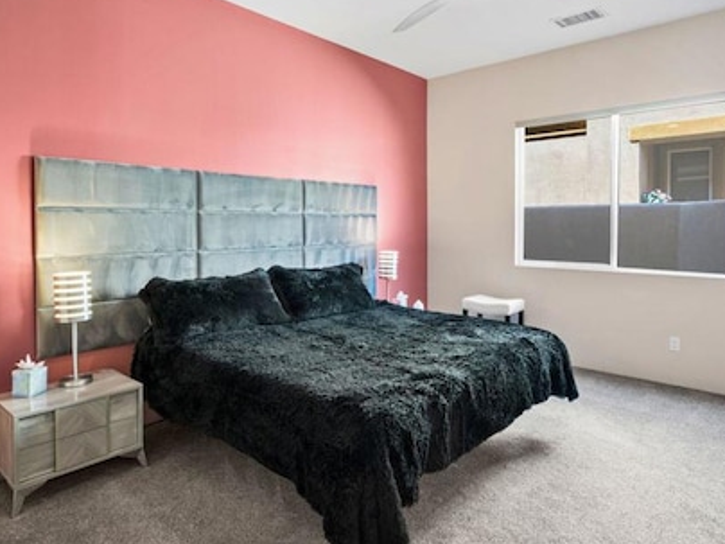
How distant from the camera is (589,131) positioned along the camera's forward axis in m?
4.65

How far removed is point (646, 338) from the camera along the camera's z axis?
14.2 ft

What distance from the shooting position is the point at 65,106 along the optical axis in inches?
116

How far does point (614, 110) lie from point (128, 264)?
4094mm

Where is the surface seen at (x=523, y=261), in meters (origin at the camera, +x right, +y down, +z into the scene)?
(1.64, -0.12, 5.14)

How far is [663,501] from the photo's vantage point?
2.56m

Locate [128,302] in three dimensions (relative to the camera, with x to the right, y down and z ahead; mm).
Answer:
(-1516, 188, 3282)

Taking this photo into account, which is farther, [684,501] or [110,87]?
[110,87]

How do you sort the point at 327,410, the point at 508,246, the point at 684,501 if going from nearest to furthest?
the point at 327,410 < the point at 684,501 < the point at 508,246

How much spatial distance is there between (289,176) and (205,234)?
979 millimetres

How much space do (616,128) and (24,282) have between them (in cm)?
468

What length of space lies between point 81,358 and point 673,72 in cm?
483

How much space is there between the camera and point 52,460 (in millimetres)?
2563

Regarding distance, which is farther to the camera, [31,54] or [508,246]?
[508,246]

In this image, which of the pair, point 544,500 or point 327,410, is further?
point 544,500

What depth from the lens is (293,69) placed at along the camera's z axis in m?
4.19

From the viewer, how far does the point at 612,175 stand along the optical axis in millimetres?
4568

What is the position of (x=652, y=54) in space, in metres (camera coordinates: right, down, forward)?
(2.41, -1.81, 4.07)

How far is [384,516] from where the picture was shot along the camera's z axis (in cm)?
191

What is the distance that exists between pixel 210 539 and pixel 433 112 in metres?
4.70

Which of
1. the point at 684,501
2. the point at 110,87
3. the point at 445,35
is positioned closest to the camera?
the point at 684,501

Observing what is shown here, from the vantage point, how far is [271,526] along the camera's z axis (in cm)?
237

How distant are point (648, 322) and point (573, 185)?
1.45 m
